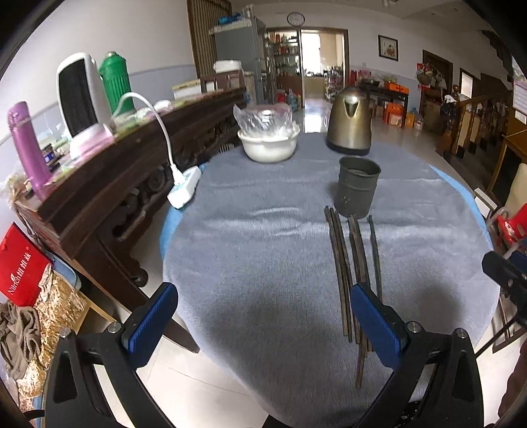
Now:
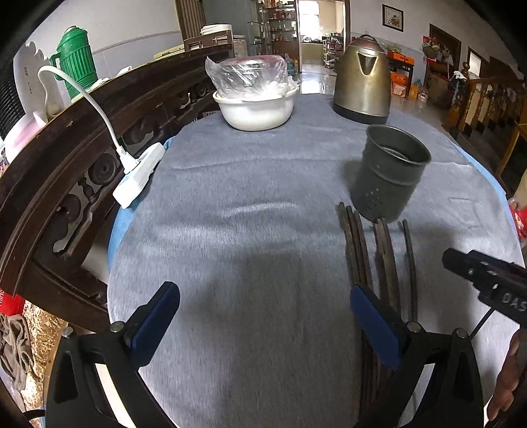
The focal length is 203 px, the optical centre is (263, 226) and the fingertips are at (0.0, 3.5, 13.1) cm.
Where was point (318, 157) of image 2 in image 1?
[314, 180]
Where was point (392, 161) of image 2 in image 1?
[356, 176]
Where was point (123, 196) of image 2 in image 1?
[176, 199]
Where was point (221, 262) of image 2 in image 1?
[252, 239]
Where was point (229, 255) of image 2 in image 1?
[257, 235]
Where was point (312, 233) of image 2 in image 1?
[308, 223]
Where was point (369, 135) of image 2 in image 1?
[341, 162]
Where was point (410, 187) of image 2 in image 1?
[368, 191]
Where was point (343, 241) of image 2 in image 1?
[327, 227]
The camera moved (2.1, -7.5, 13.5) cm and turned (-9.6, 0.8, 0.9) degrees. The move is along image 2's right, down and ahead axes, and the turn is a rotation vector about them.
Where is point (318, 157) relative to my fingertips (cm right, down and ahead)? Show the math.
Same point in image 1: (314, 180)
Lens distortion: too large to triangulate
Depth ≈ 31.6 cm
Right of the camera ≈ 9.3 cm
Down from the camera ≈ -11.5 cm
From the fingertips = (right, down, depth) − fingertips = (9.3, -11.5, 31.6) − (0.0, 3.5, 13.1) = (9.3, -15.0, 18.5) cm
Is that point where the fingertips would close? no
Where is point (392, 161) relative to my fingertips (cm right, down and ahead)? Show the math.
Same point in image 1: (356, 176)
Lens distortion: too large to triangulate
Depth ≈ 16.1 cm
Right of the camera ≈ 12.6 cm
Down from the camera ≈ -6.3 cm
From the fingertips = (right, down, depth) − fingertips = (12.6, -6.3, 16.1) − (0.0, 3.5, 13.1) = (12.6, -9.8, 3.0) cm
Is that point where the fingertips would close? no
